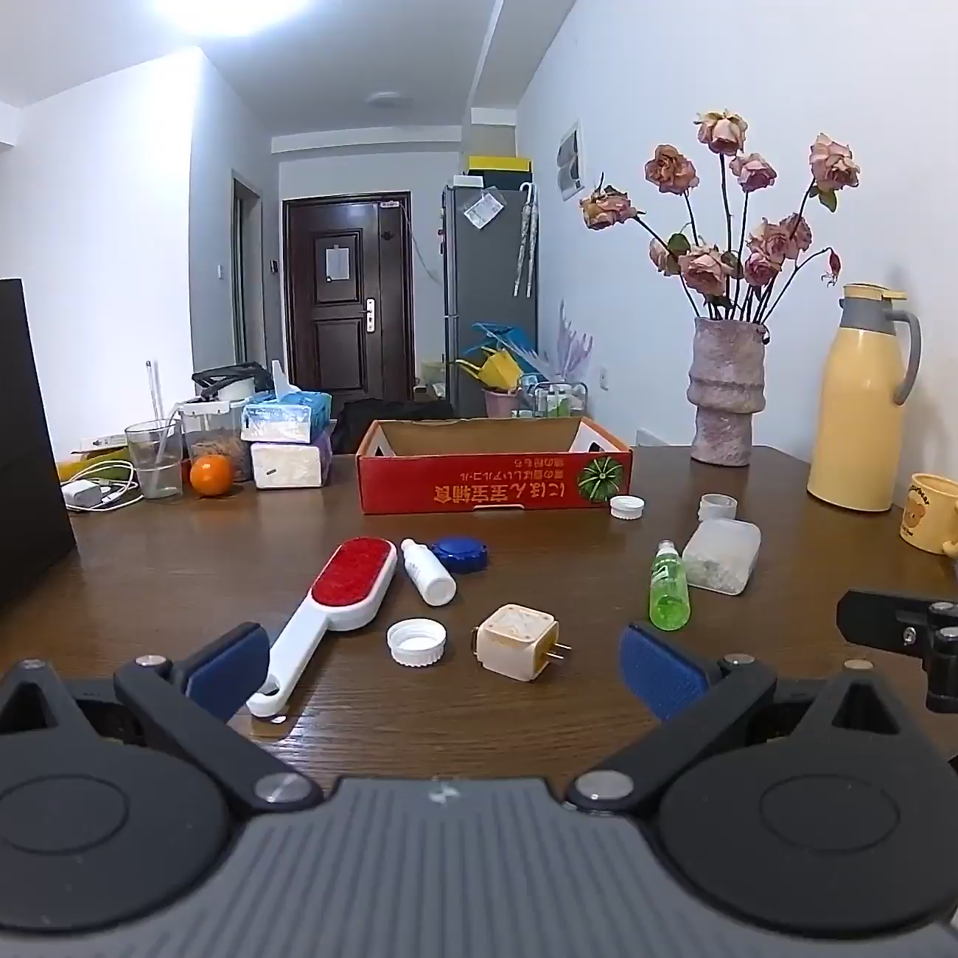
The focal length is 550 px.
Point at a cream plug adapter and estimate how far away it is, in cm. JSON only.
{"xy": [517, 642], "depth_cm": 34.3}
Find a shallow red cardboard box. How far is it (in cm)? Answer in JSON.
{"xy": [494, 483], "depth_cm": 64.4}
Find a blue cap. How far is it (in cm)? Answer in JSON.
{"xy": [460, 553], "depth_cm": 50.5}
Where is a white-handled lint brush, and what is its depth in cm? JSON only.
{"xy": [331, 612], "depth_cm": 39.9}
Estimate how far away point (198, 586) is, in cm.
48.1
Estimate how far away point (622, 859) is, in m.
0.045
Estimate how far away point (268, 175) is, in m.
4.078
